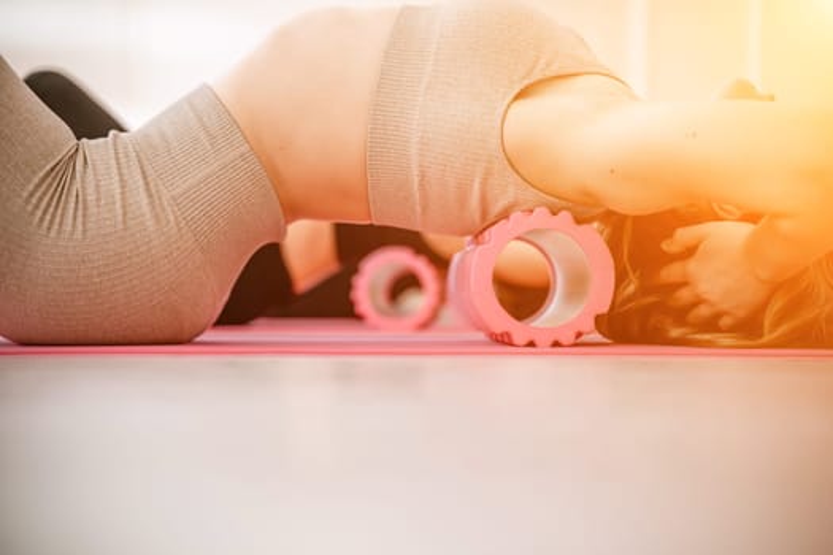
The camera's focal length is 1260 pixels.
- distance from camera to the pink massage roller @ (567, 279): 1.4 m
